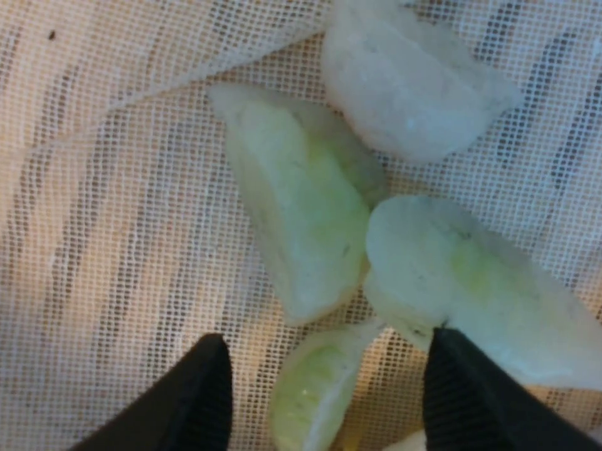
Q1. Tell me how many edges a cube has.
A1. A cube has 12 edges.

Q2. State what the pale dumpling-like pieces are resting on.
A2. They are resting on a light, woven mesh cloth.

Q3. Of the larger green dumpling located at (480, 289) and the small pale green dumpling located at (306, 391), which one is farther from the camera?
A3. The small pale green dumpling

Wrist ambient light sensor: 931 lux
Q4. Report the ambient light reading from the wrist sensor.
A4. 931 lux

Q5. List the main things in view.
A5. Pale green and whitish dumpling-like pieces, mesh cloth, dark gripper fingers

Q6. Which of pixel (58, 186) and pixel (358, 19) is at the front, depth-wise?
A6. Pixel (358, 19)

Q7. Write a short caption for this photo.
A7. Gripper reaching toward pale dumplings on mesh cloth

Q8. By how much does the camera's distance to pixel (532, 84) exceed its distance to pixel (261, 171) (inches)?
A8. 0.8 inches

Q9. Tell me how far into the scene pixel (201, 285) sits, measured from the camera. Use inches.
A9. 6.0 inches

